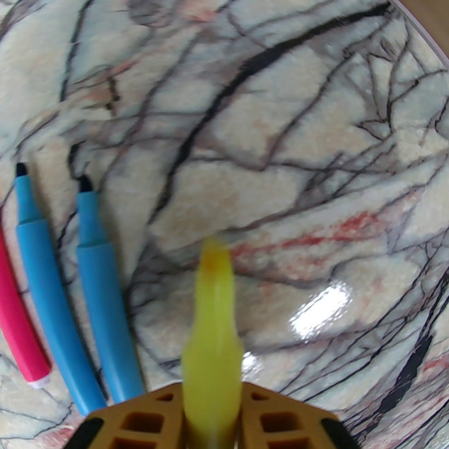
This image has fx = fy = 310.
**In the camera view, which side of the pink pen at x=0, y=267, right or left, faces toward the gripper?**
right

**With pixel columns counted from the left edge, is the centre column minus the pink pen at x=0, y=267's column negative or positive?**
positive

